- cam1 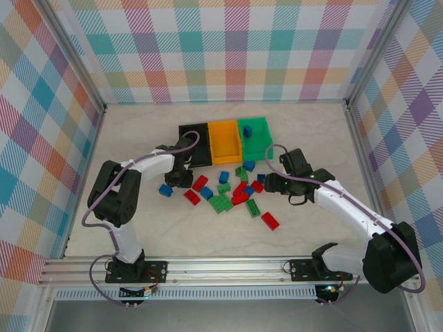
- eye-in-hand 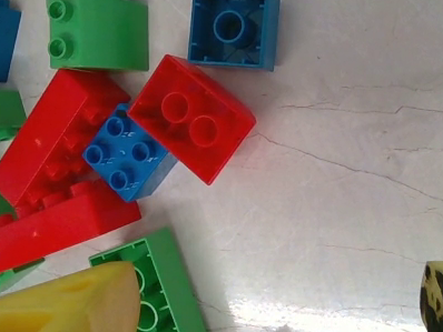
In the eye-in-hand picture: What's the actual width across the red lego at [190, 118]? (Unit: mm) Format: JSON {"answer_mm": 34}
